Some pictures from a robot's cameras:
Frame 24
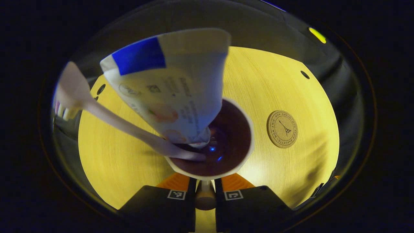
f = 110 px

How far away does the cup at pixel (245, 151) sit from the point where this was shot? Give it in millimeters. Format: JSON {"value_mm": 72}
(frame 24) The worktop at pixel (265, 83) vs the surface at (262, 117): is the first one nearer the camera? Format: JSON {"value": false}
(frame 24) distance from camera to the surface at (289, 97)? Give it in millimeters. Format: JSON {"value_mm": 201}
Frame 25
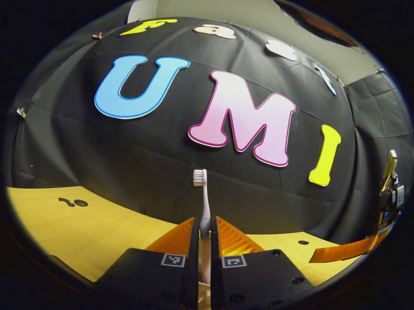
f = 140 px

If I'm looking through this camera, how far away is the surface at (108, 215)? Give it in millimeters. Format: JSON {"value_mm": 302}
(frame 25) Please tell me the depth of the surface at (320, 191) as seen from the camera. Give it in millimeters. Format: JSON {"value_mm": 446}
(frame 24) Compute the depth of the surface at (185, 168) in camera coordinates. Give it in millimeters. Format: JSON {"value_mm": 72}
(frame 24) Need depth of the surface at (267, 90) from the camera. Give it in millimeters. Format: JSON {"value_mm": 204}
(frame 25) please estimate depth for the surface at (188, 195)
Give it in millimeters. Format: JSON {"value_mm": 411}
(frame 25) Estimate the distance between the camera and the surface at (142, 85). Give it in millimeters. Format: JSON {"value_mm": 359}
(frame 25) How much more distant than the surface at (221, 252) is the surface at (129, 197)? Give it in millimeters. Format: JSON {"value_mm": 330}
